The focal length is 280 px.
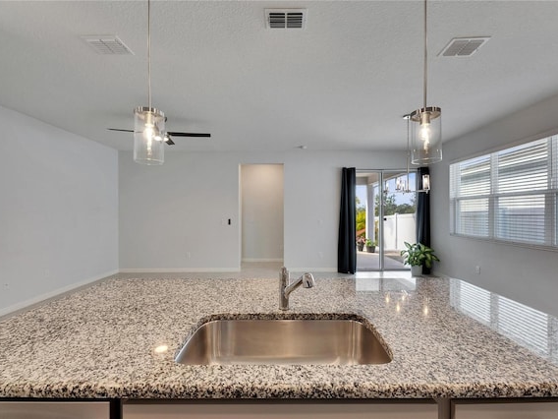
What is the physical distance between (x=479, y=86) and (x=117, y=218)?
6768 millimetres

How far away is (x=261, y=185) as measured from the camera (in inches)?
300

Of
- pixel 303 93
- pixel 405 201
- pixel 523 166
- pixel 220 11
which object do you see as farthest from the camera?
pixel 405 201

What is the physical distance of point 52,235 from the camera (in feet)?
14.9

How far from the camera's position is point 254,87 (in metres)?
3.06

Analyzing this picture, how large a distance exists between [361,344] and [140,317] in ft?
3.00

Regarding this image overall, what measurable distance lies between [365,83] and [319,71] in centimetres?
57

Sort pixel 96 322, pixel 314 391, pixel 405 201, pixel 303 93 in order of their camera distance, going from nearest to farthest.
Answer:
pixel 314 391 < pixel 96 322 < pixel 303 93 < pixel 405 201

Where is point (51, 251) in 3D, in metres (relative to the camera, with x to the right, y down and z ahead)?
(-3.58, 0.66, 4.53)

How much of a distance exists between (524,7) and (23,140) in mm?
5679

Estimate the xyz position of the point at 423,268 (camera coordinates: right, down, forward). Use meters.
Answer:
(3.06, 1.23, 5.88)

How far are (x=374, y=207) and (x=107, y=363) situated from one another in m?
6.06

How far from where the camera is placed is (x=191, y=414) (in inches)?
28.9

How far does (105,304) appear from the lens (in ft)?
4.40

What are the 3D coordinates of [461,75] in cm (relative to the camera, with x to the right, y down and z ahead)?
(178, -131, 272)

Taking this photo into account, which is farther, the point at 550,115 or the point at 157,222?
the point at 157,222

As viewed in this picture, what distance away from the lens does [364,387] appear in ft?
2.28

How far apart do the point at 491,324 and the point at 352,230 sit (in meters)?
5.07

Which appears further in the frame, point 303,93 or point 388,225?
point 388,225

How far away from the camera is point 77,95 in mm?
3339

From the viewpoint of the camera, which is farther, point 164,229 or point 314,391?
point 164,229

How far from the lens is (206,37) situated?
7.24 feet

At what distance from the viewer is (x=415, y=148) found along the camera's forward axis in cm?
156
